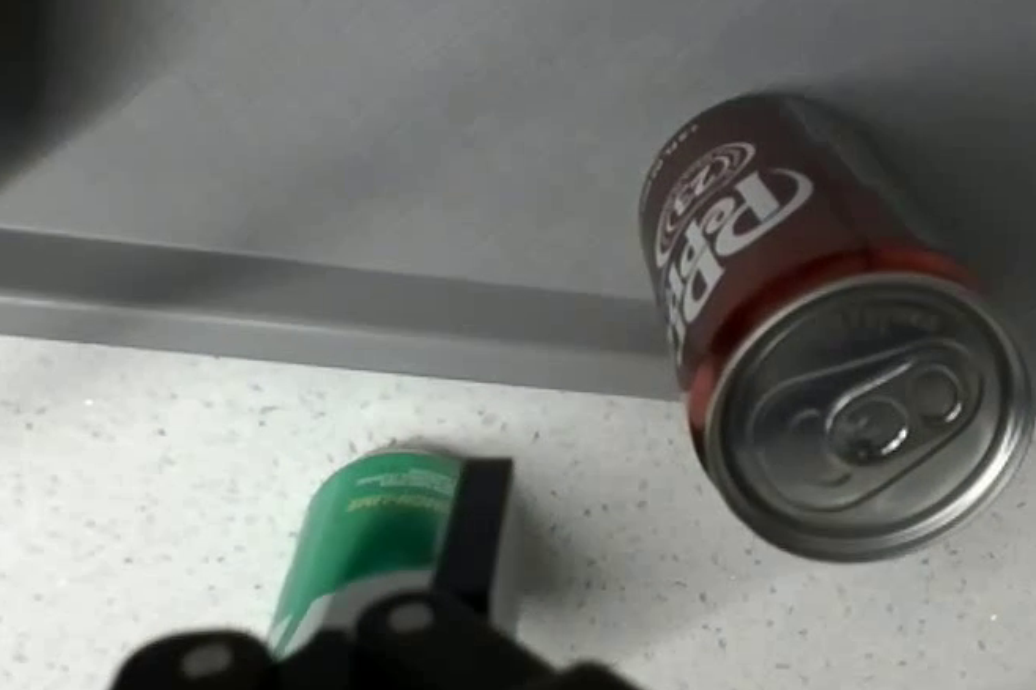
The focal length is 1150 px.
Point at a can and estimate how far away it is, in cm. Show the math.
Pixel: (855, 386)
Endpoints: (686, 416), (934, 246)
Apparent span = √((934 − 686)² + (416 − 246)²) = 301 px
Real span ≈ 4.8 cm
Depth = focal length × real span ÷ apparent span = 1150 × 4.8 ÷ 301 = 18.3 cm
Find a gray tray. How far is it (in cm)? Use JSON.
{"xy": [288, 63], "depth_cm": 25.5}
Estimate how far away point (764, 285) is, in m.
0.18
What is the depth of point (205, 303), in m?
0.27
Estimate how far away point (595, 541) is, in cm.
32.2
